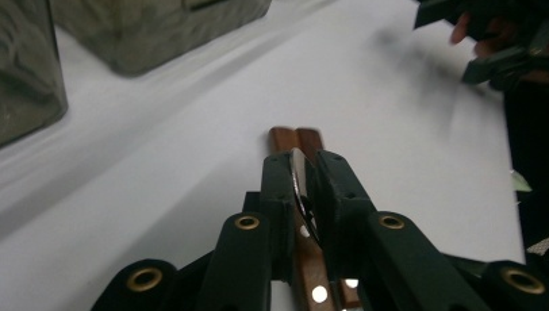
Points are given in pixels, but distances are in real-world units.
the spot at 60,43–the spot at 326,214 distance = 6.5 inches.
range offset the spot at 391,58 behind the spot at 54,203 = 7.7 inches.
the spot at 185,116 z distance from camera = 6.3 inches.
